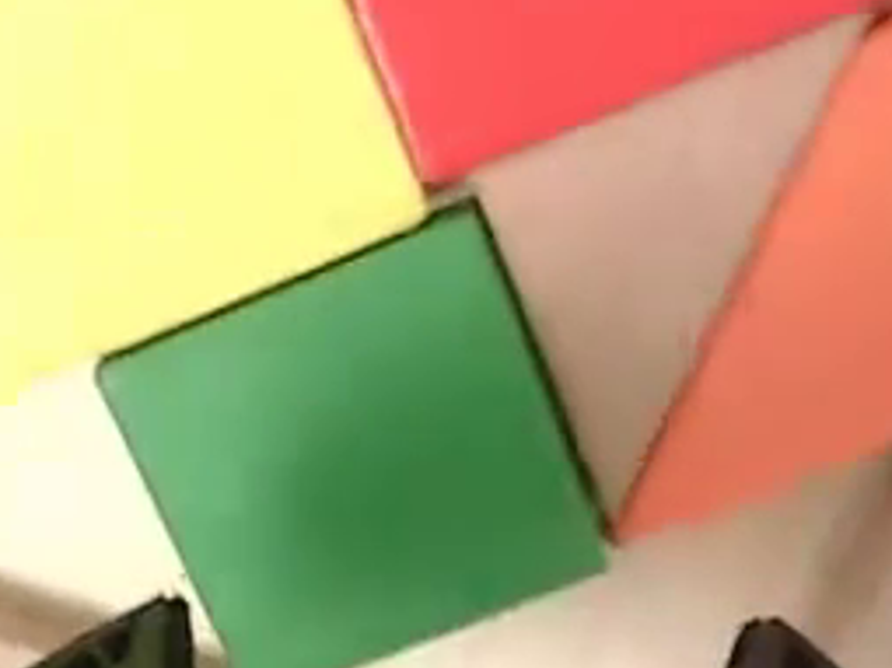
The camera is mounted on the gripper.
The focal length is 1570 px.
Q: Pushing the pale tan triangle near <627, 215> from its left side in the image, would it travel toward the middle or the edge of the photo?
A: the edge
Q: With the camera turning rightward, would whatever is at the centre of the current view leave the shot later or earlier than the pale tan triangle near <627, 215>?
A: earlier
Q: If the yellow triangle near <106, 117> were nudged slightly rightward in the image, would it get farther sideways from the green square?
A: no
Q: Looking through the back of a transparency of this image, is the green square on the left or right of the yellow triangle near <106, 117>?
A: left
